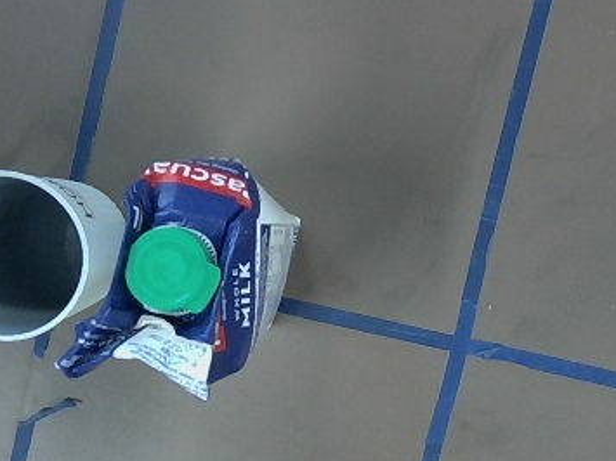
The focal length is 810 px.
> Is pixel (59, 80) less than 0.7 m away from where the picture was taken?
yes
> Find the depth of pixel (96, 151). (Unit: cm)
48.6 cm
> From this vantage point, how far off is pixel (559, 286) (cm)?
47.8 cm
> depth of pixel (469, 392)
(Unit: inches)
19.0 in
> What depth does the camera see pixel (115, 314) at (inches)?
11.6 in
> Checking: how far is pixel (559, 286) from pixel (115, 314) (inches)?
11.3 in
